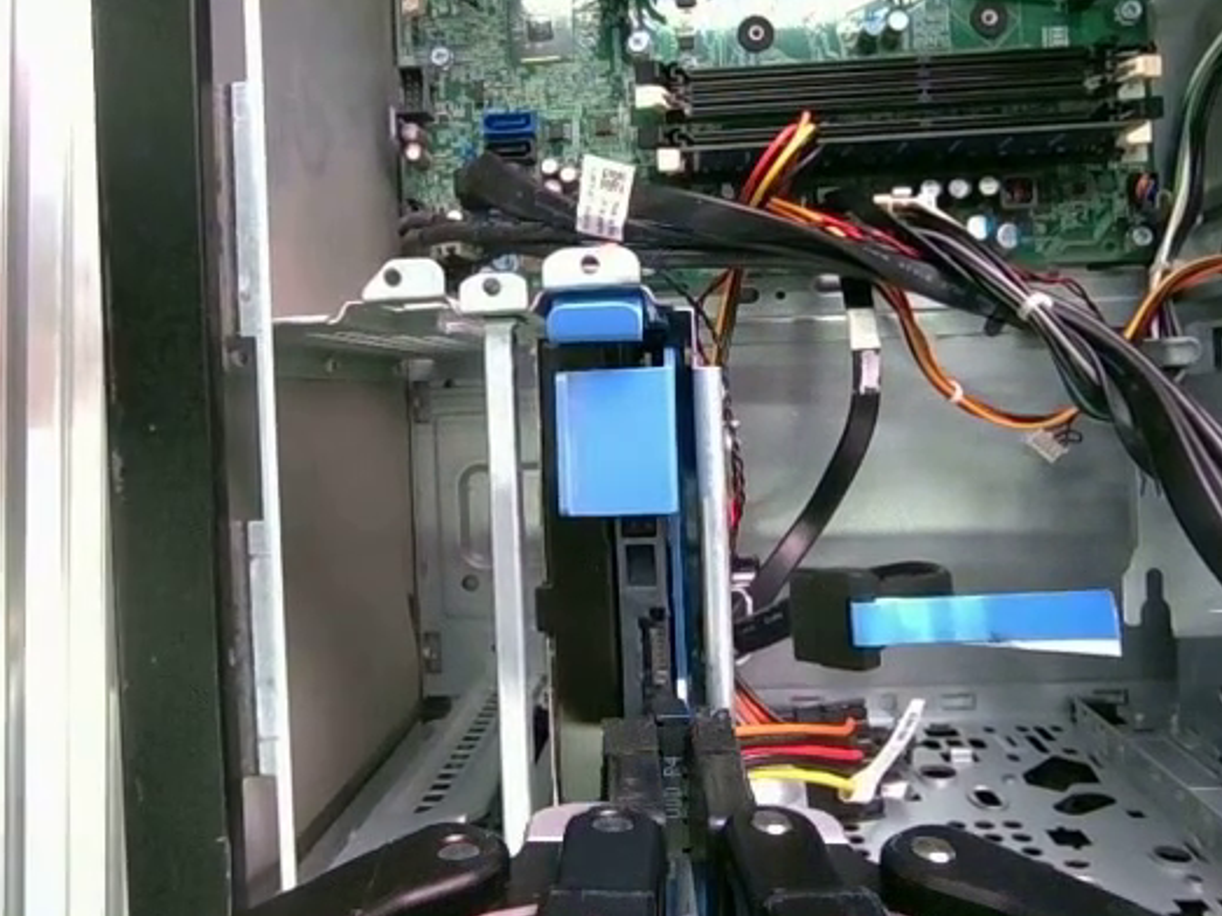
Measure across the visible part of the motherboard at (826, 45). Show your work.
Physical span ≈ 24.2 cm
Opposite edges: (398, 45), (1150, 45)
Span in the image = 1150 - 398 = 752 px
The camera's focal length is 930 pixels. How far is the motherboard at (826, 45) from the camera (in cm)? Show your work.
Distance = focal length · physical span / span in the image = 930 · 24.2 / 752 = 29.9 cm
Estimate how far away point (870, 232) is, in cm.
24.8
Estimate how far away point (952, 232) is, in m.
0.250
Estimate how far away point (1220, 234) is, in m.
0.296
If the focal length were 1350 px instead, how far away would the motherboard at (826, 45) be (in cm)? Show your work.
Distance = focal length · physical span / span in the image = 1350 · 24.2 / 752 = 43.4 cm
